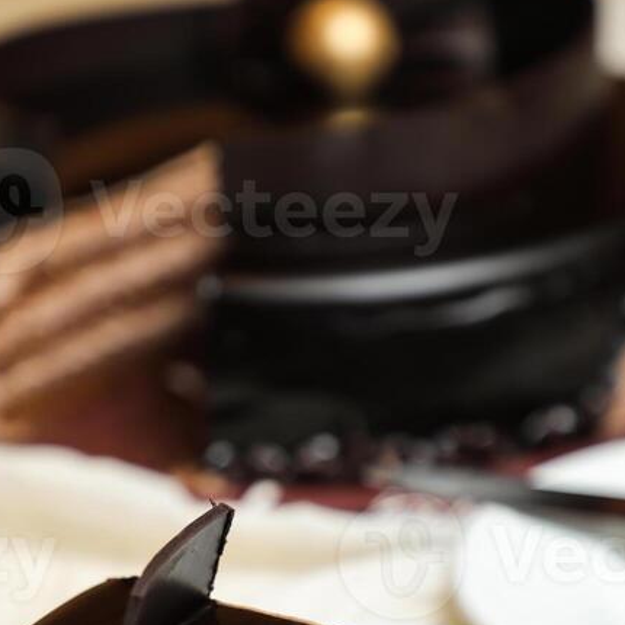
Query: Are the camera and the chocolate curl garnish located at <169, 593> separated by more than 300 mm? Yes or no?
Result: yes
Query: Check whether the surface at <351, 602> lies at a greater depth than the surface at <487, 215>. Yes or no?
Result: no
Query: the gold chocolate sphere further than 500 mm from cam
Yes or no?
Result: yes
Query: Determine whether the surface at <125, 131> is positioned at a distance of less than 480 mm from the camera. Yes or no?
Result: no
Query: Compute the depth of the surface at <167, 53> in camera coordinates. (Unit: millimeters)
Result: about 1068 mm
